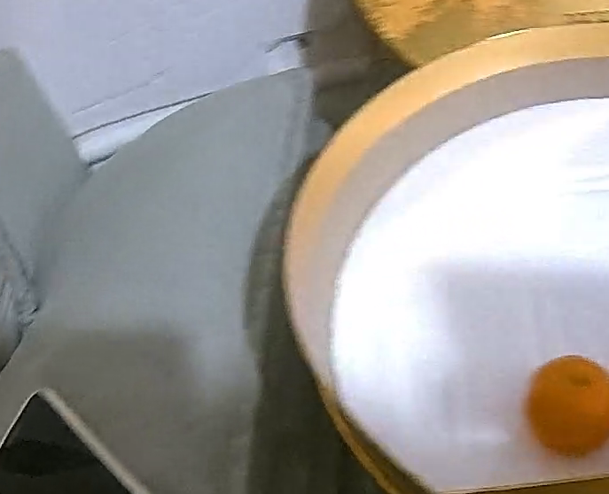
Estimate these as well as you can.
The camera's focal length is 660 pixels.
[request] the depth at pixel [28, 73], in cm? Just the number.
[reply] 66.6
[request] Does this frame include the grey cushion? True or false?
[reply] True
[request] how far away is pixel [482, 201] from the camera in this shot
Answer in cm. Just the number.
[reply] 40.9
